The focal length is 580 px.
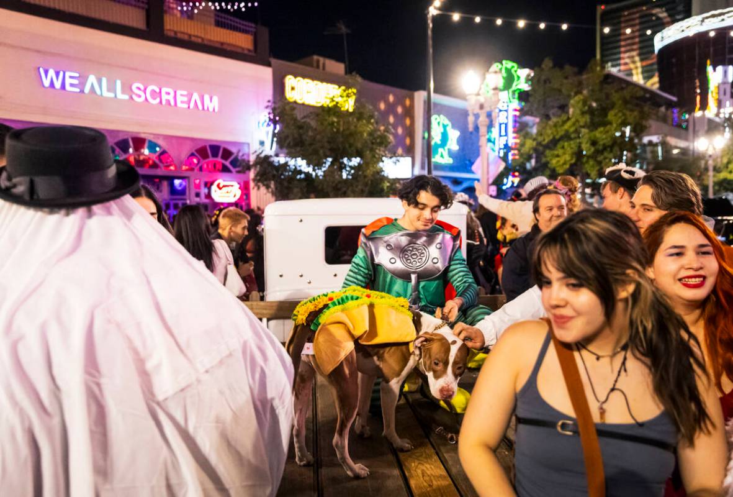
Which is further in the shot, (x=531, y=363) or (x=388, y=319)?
(x=388, y=319)

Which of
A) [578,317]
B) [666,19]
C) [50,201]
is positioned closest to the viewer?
[578,317]

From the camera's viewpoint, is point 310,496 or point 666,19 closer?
point 310,496

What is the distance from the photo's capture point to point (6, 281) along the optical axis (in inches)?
73.9

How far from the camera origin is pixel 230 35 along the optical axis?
20.8 metres

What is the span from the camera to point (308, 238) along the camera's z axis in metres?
7.00

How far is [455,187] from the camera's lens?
31.5 metres

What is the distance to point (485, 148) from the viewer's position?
47.1 feet

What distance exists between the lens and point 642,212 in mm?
3537

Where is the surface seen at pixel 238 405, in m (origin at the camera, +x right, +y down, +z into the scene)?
(-0.47, 0.58, 2.11)

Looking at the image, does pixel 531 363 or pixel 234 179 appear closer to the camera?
pixel 531 363

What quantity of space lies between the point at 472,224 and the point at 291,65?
15.8 meters

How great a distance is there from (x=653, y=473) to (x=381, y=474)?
254 cm

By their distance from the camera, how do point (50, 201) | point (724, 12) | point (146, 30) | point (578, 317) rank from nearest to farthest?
1. point (578, 317)
2. point (50, 201)
3. point (724, 12)
4. point (146, 30)

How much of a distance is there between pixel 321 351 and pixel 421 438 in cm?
150

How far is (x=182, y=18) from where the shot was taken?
1947 cm

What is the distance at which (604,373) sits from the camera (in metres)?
1.76

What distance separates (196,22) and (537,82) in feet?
56.3

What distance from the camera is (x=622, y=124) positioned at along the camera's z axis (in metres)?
25.8

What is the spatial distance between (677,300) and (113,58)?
1850 centimetres

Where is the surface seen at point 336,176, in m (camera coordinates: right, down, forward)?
(-0.98, -2.32, 18.62)

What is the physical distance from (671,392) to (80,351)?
179 centimetres

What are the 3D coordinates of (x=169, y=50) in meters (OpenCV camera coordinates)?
(-6.43, -6.44, 18.75)
